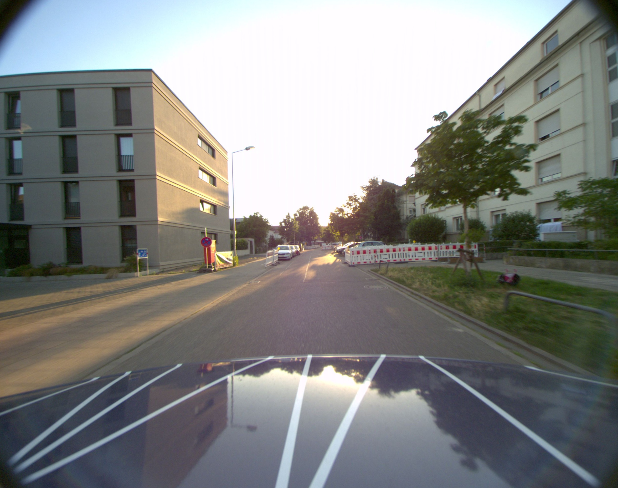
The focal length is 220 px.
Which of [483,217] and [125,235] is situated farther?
[483,217]

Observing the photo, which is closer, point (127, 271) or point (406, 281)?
point (406, 281)

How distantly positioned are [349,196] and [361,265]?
11988 millimetres

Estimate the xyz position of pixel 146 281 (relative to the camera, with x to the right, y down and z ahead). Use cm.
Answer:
(-814, 174, 1077)

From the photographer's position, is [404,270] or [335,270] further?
[335,270]

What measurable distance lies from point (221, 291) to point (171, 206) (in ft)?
34.4

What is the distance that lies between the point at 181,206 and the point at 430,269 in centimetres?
1707

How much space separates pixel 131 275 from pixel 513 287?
54.8 feet

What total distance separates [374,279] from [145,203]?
1442 centimetres

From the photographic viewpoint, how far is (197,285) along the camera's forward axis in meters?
9.26

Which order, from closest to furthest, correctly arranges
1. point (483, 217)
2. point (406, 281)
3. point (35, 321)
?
1. point (35, 321)
2. point (406, 281)
3. point (483, 217)

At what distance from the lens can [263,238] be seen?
155ft

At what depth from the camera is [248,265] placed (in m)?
17.5

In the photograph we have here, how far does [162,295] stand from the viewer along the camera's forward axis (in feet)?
24.8

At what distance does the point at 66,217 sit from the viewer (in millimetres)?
13862

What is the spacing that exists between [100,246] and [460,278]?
19253 millimetres

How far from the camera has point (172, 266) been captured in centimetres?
1498

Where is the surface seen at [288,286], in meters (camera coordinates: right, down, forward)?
(-0.85, 1.56, 8.40)

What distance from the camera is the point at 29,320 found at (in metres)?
5.32

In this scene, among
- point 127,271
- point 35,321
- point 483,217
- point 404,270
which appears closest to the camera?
point 35,321

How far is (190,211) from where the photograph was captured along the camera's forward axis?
57.5 ft

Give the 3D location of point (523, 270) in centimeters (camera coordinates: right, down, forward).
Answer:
(905, 104, 920)

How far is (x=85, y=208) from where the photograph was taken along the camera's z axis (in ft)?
44.8
